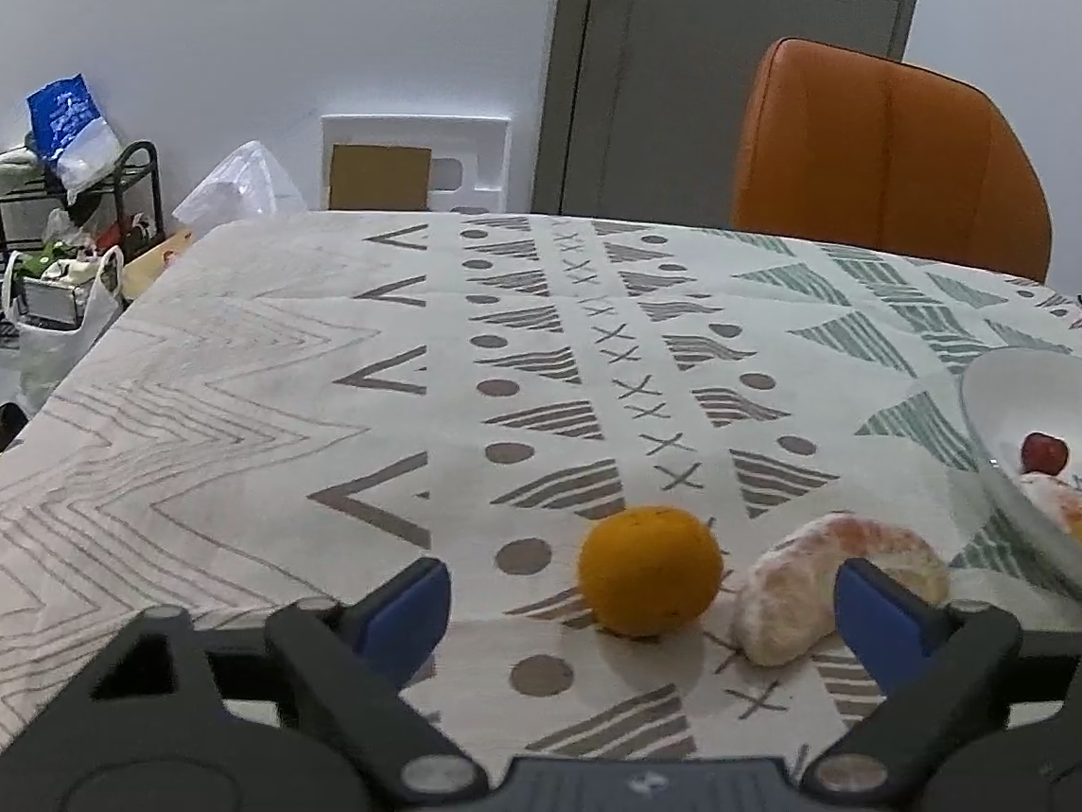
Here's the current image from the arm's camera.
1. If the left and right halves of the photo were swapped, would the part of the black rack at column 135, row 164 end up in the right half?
yes
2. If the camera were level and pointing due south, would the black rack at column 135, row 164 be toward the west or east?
east
